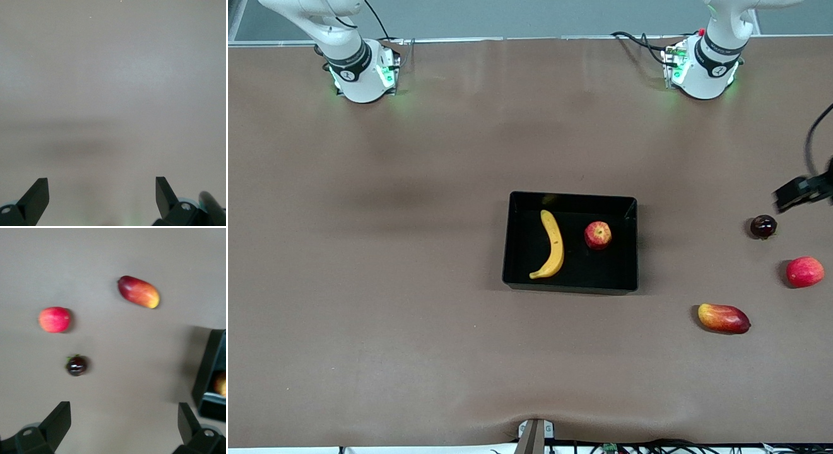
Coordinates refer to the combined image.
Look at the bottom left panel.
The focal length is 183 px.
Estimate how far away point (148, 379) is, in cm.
57.2
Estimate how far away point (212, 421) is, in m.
0.596
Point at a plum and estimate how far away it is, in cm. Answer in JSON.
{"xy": [76, 365], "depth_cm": 52.0}
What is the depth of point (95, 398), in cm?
58.9
